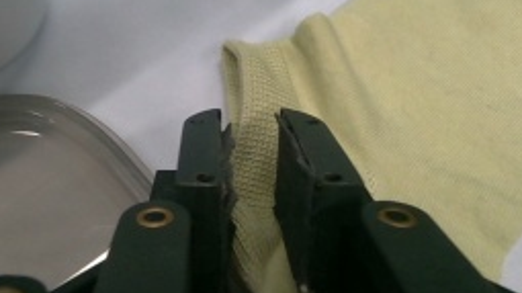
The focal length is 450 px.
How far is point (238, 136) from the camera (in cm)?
10.0
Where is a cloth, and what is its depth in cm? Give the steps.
Pixel: (461, 74)
Edges: (345, 7), (519, 233)
Size in the image = sqrt((519 - 345)**2 + (233 - 7)**2) = 285 px
Real size ~ 7.9 cm
Distance from the camera = focal length * real size / size in the image = 450 * 7.9 / 285 = 12.5 cm
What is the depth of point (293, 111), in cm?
9.6
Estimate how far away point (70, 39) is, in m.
0.133
